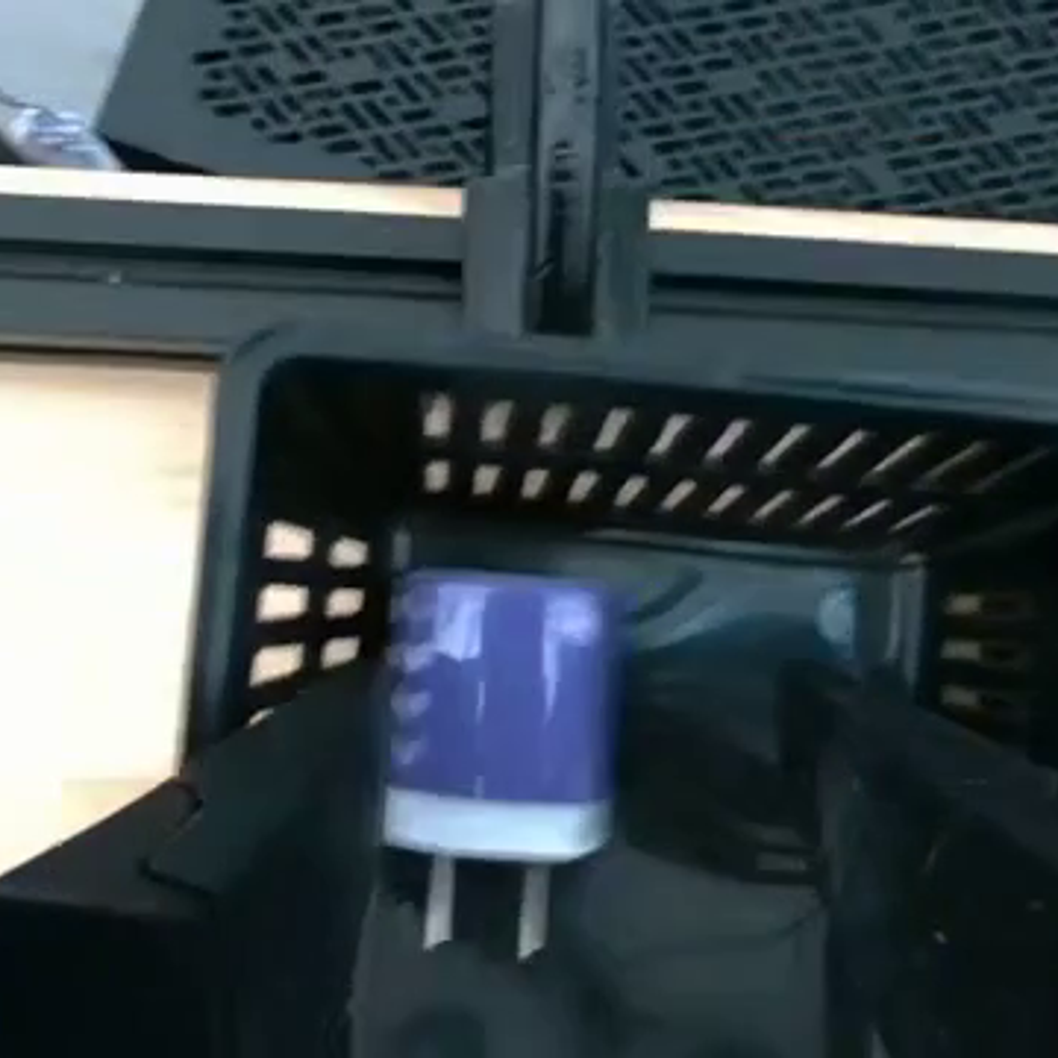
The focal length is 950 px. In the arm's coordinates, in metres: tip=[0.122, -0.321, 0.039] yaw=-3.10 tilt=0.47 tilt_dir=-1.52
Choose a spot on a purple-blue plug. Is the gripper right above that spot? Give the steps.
Purple-blue plug: pixel (495, 730)
Going straight down, the gripper lands at: (576, 690)
Gap right in the image: about -0.010 m
Gap up in the image: about -0.005 m
Image right, in the arm's axes = (cos(yaw), sin(yaw)) = (cos(-3.10), sin(-3.10)) = (-0.999, -0.042)
Image up, in the arm's axes = (-sin(yaw), cos(yaw)) = (0.042, -0.999)
Move = gap right * image right + gap up * image up = -0.010 * (-0.999, -0.042) + (-0.005) * (0.042, -0.999) = (0.010, 0.005) m
Goal = tip + move = (0.122, -0.321) + (0.010, 0.005) = (0.132, -0.316) m
Length of the move = sqrt(0.010^2 + 0.005^2) = 0.011 m
Lined up (within 0.02 m)? 0.011 < 0.02, so yes
